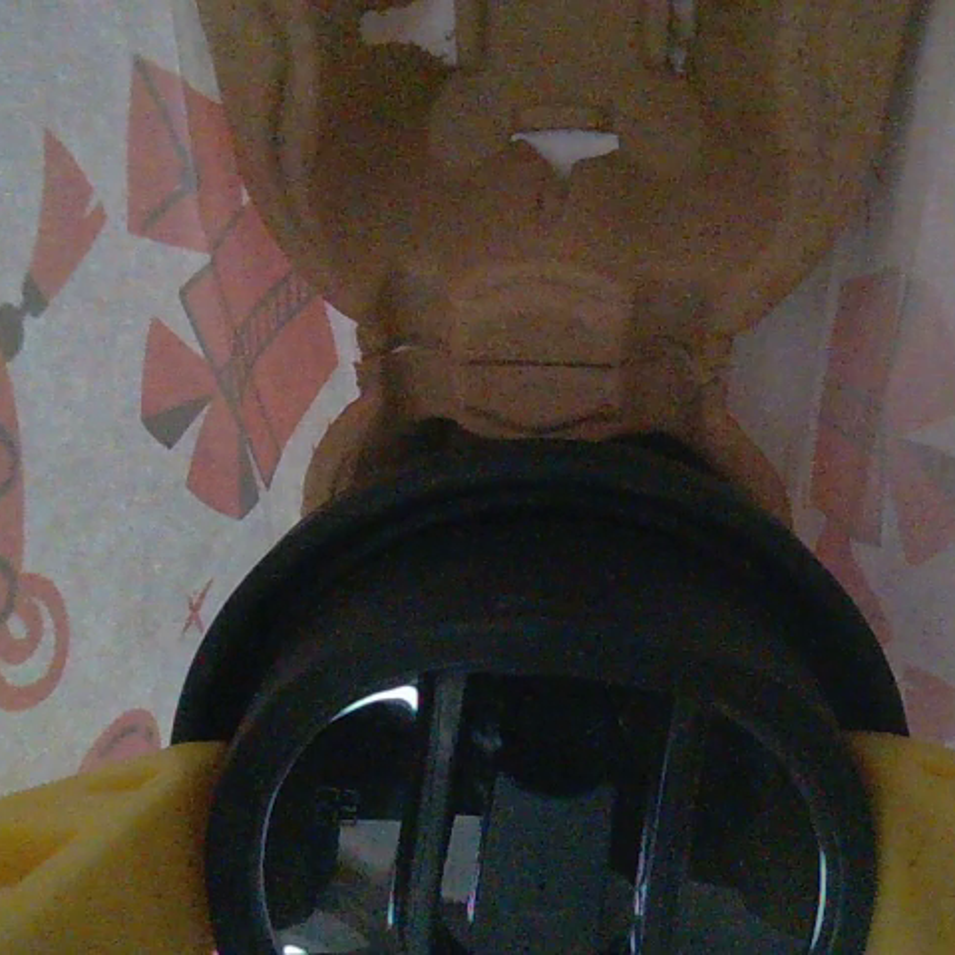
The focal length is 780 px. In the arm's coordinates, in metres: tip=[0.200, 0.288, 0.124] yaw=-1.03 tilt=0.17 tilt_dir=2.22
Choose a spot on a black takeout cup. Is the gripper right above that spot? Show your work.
Black takeout cup: pixel (534, 597)
Where the gripper would land: (534, 772)
Error right in the image: about 0.002 m
Error up in the image: about 0.032 m
Image right, in the arm's axes = (cos(yaw), sin(yaw)) = (cos(-1.03), sin(-1.03)) = (0.515, -0.857)
Image up, in the arm's axes = (-sin(yaw), cos(yaw)) = (0.857, 0.515)
Move = error right * image right + error up * image up = 0.002 * (0.515, -0.857) + 0.032 * (0.857, 0.515) = (0.028, 0.015) m
Target = tip + move = (0.200, 0.288) + (0.028, 0.015) = (0.228, 0.303) m
Length of the move = sqrt(0.028^2 + 0.015^2) = 0.032 m
Lined up (within 0.02 m)? 0.032 >= 0.02, so no
